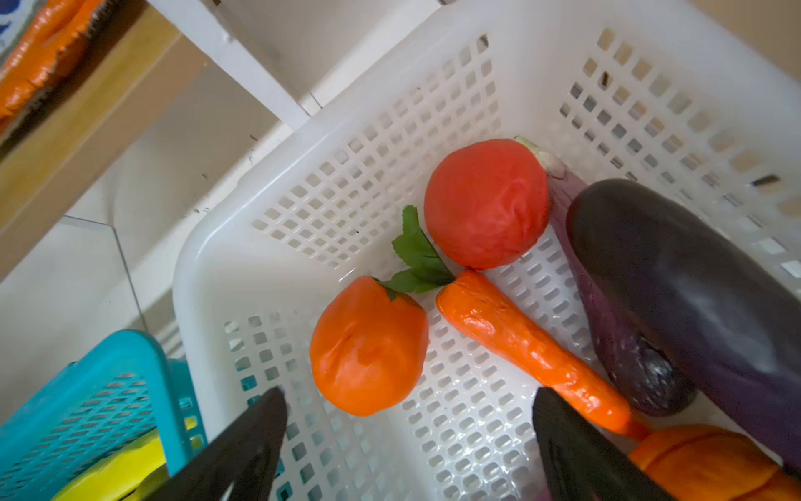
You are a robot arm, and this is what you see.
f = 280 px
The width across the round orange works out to 67 mm.
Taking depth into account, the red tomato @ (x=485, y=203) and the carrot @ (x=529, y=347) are 84 mm apart.
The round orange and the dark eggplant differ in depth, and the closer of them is the dark eggplant.
